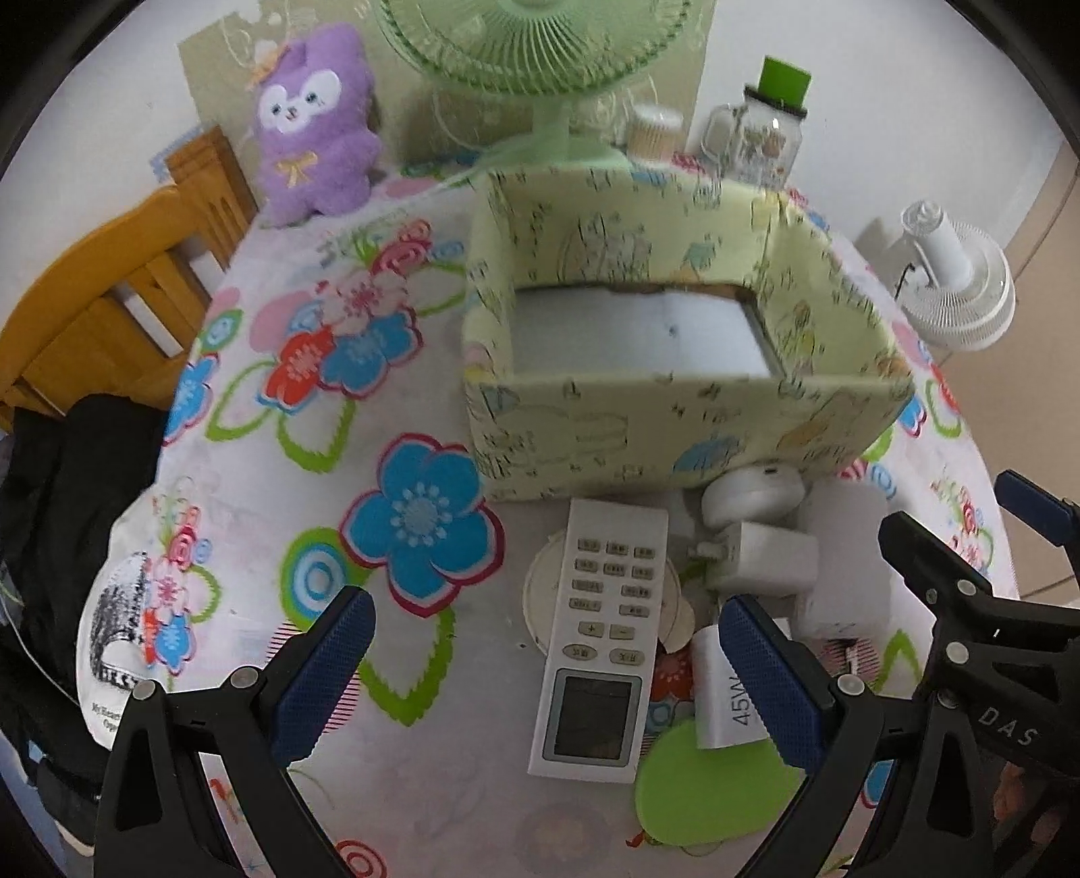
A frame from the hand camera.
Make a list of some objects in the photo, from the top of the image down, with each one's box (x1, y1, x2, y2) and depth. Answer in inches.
cotton swab container: [627, 103, 684, 165], 12.7 in
yellow fabric box: [463, 167, 914, 500], 7.1 in
white power adapter: [791, 479, 896, 640], 6.1 in
white remote control: [529, 499, 668, 783], 5.5 in
white power adapter: [697, 521, 819, 597], 6.3 in
white power adapter: [691, 619, 790, 750], 5.3 in
green round coaster: [635, 721, 803, 847], 5.6 in

